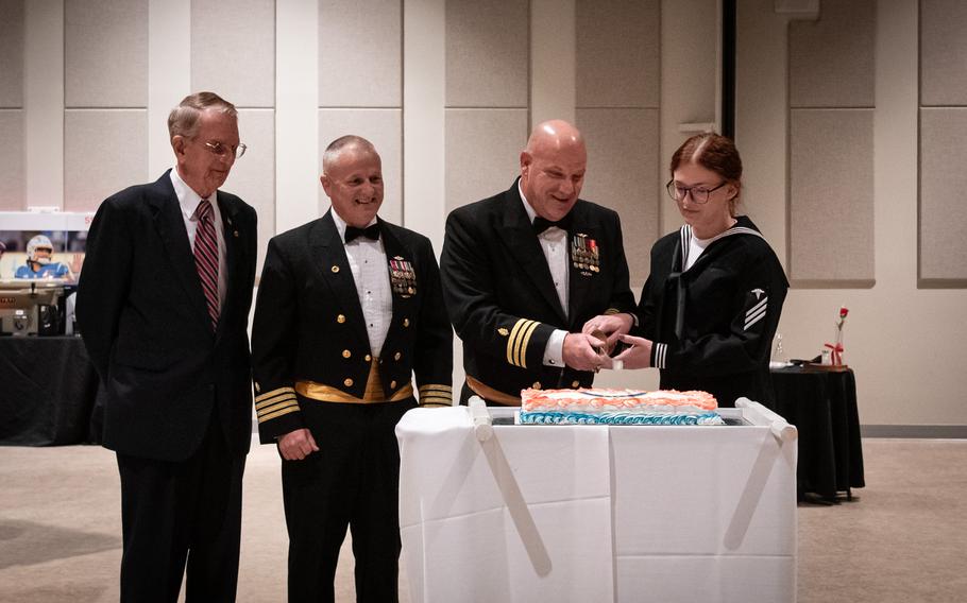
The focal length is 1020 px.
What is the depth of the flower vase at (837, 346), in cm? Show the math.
Edge pixels: (839, 327), (838, 366)
Actual size ≈ 22.0 cm
Size in pixels = √((839 − 838)² + (366 − 327)²) = 39 px
Depth = focal length × actual size / size in pixels = 1020 × 22.0 / 39 = 575.4 cm
